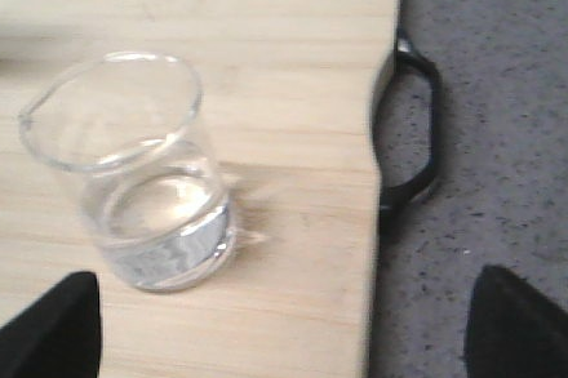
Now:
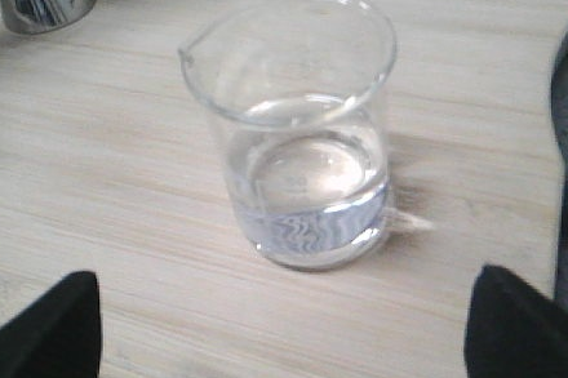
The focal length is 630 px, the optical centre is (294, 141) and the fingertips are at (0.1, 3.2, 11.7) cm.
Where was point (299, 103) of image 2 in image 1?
[133, 149]
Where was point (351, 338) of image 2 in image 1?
[204, 343]
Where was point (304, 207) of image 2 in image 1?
[154, 235]
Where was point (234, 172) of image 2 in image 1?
[85, 215]
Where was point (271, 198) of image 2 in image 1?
[127, 232]
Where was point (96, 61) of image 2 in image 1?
out of view
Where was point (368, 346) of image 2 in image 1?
[219, 348]
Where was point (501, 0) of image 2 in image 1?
[330, 40]
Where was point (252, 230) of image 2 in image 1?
[114, 263]
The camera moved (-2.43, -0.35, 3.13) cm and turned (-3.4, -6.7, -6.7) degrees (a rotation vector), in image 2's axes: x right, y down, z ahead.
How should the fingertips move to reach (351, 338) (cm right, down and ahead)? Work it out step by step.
Match in image 1: (204, 343)
Lens distortion: small
Without the rotation = (204, 343) rotated by (3.4, 6.7, 6.7) degrees = (259, 293)
Parallax in x = 259 - 351 = -92 px
Pixels from centre = 259 - 294 = -35 px
Depth = (focal length × move right - pixels from centre × move ahead) / parallax = (630 × (-2.43) - (-35) × 3.13) / (-92) = (-1530.9 - (-109.55)) / (-92) = -1421.35 / (-92) = 15.4 cm
Right of the camera = (x - centre x) × depth / focal length = (351 - 294) × 15.4 / 630 = 1.4 cm
Down from the camera = (y - centre y) × depth / focal length = (338 - 141) × 15.4 / 630 = 4.8 cm
Offset = (right, down, depth) - fingertips = (1.4, 4.8, 15.4) - (0.1, 3.2, 11.7) = (1.3, 1.6, 3.7) cm
Would the fingertips close on that exact spot? no
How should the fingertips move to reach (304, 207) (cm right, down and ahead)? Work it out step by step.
Match in image 1: (154, 235)
Lens distortion: small
Without the rotation = (154, 235) rotated by (3.4, 6.7, 6.7) degrees = (223, 183)
Parallax in x = 223 - 304 = -81 px
Pixels from centre = 223 - 294 = -71 px
Depth = (focal length × move right - pixels from centre × move ahead) / parallax = (630 × (-2.43) - (-71) × 3.13) / (-81) = (-1530.9 - (-222.23)) / (-81) = -1308.67 / (-81) = 16.2 cm
Right of the camera = (x - centre x) × depth / focal length = (304 - 294) × 16.2 / 630 = 0.3 cm
Down from the camera = (y - centre y) × depth / focal length = (207 - 141) × 16.2 / 630 = 1.7 cm
Offset = (right, down, depth) - fingertips = (0.3, 1.7, 16.2) - (0.1, 3.2, 11.7) = (0.2, -1.5, 4.5) cm
Would the fingertips close on that exact spot? no
